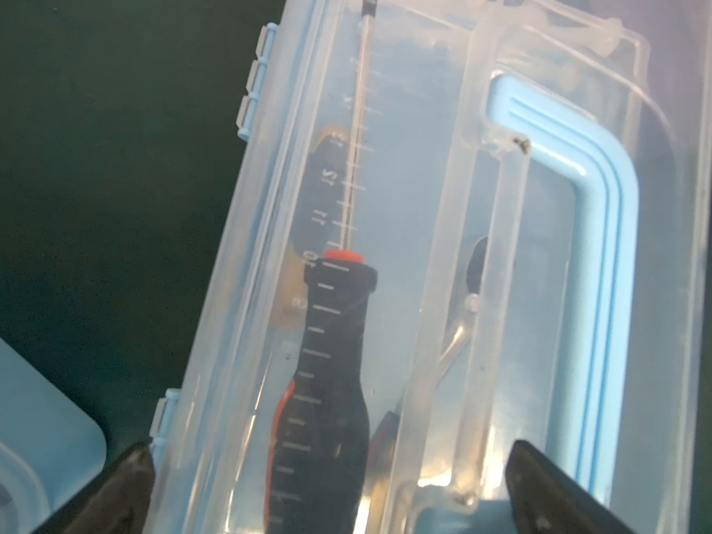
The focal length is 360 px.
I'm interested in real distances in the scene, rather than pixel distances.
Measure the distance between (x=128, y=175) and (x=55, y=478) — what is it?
141mm

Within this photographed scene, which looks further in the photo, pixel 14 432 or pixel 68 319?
pixel 68 319

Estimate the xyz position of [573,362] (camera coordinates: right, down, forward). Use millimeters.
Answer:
(60, 25, 105)

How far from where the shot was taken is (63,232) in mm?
182

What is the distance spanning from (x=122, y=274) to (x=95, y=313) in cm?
2.4

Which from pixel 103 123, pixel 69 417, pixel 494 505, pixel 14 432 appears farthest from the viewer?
pixel 103 123

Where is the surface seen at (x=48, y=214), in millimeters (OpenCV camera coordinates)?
(-168, -27, 181)

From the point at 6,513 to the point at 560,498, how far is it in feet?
0.533

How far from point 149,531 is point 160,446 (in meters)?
0.021

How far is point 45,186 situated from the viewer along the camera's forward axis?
0.182 metres

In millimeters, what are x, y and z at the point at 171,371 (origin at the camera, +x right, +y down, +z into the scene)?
(-101, 53, 186)

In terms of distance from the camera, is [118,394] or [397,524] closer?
[397,524]

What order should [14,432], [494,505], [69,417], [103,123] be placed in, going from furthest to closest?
1. [103,123]
2. [69,417]
3. [14,432]
4. [494,505]

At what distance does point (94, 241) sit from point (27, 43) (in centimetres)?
11.4

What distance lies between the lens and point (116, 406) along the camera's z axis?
0.178 meters

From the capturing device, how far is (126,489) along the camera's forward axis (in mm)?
79

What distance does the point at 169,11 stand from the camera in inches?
8.15

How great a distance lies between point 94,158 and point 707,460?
16.36 inches

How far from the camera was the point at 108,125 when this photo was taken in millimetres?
193

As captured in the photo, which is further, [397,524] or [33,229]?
[33,229]

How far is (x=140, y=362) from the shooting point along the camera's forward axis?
0.601 feet

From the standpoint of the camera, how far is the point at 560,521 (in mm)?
78

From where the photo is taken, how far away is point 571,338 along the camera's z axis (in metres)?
0.107
